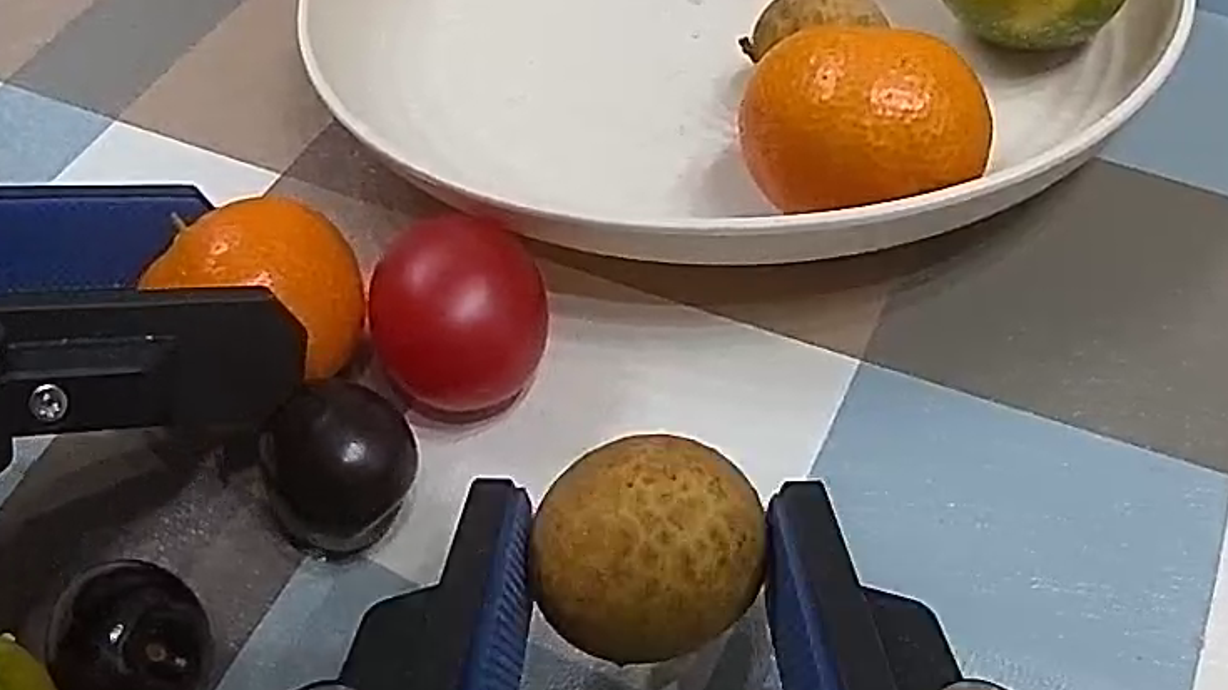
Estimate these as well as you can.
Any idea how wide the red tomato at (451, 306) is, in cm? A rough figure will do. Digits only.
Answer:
3
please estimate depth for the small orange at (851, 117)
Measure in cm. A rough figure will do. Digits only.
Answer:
15
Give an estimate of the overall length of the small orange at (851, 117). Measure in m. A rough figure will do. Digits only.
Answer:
0.04
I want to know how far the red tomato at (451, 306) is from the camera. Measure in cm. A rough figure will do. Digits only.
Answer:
15
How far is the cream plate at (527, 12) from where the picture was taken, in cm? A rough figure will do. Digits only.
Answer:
24
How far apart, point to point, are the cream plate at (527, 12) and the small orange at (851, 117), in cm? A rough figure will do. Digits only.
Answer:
11
